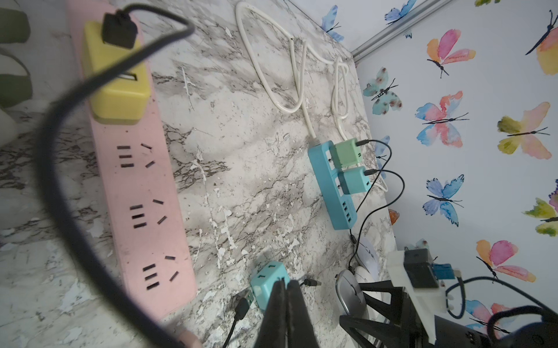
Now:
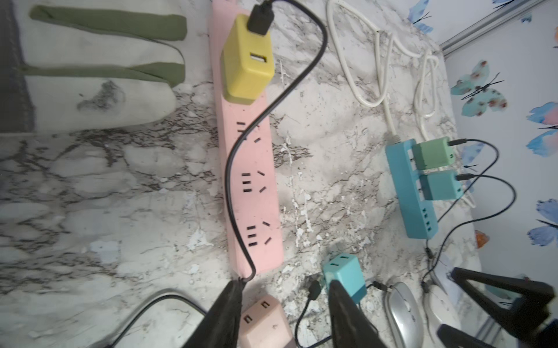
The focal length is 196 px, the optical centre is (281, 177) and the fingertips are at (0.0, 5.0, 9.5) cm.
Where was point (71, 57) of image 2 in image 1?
out of view
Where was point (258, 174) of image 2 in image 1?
[155, 204]
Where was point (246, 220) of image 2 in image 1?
[141, 261]
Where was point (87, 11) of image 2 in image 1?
out of view
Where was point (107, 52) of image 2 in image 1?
out of view
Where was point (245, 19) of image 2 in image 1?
[98, 29]
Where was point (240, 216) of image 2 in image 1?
[131, 258]
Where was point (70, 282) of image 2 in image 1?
out of view
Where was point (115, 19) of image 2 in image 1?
out of view
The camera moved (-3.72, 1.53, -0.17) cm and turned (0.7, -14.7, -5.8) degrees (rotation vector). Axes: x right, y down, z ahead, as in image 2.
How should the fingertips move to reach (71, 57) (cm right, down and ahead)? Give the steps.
Same point in image 1: out of view, so can't triangulate
Depth ~ 13.1 cm
Right of the camera ~ -14.0 cm
Down from the camera ~ -7.5 cm
Offset = (right, down, depth) - fingertips = (-14.0, -7.5, 13.1) - (0.0, 5.0, 9.5) = (-14.0, -12.5, 3.6) cm
Between the fingers? no
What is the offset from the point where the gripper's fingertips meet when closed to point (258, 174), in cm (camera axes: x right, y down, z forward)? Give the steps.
Same point in image 1: (155, 204)
Lens distortion: small
With the camera's turn undone = (155, 204) rotated by (-0.7, 14.7, 5.8) degrees = (215, 194)
Disparity in x = 215 - 258 = -43 px
Pixels from centre = 215 - 281 = -66 px
Depth = (focal length * move right - pixels from centre * move ahead) / disparity = (196 * (-3.72) - (-66) * (-0.17)) / (-43) = (-729.12 - 11.22) / (-43) = -740.34 / (-43) = 17.2 cm
Right of the camera = (x - centre x) * depth / focal length = (258 - 281) * 17.2 / 196 = -2.0 cm
Down from the camera = (y - centre y) * depth / focal length = (174 - 177) * 17.2 / 196 = -0.3 cm
Offset = (right, down, depth) - fingertips = (-2.0, -0.3, 17.2) - (0.0, 5.0, 9.5) = (-2.0, -5.3, 7.7) cm
Between the fingers? no
